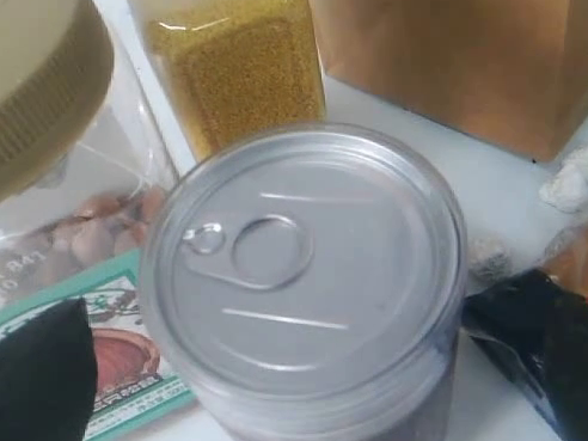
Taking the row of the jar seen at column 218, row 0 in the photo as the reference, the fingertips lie below it.
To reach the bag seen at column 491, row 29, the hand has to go right.
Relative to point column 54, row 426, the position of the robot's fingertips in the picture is higher.
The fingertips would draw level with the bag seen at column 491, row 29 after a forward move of 14.5 centimeters.
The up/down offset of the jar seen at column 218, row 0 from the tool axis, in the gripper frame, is 6.1 centimeters up.
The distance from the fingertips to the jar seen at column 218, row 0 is 11.2 centimeters.
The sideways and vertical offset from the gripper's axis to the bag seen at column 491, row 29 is 7.0 centimeters right and 4.6 centimeters up.
